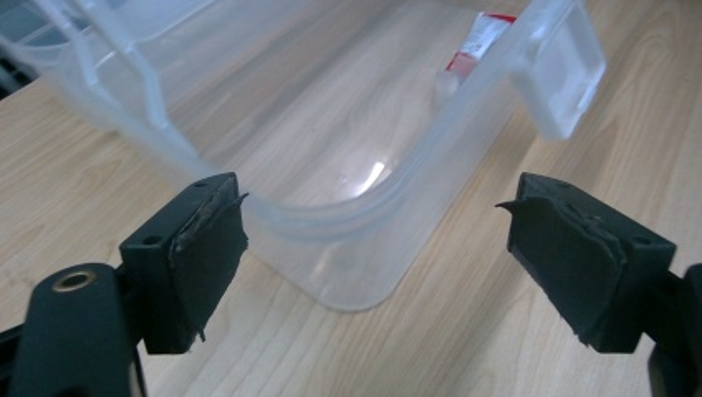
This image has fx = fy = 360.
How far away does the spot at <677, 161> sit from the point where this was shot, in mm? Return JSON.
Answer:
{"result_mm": 221}
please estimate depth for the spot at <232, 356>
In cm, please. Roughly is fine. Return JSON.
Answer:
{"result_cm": 18}
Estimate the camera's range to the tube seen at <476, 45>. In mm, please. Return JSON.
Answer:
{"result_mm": 276}
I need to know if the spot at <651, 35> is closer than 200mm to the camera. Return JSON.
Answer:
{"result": false}
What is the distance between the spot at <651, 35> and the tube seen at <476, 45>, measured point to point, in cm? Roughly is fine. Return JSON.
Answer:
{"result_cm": 15}
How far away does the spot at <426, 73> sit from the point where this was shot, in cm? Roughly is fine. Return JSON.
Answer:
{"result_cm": 29}
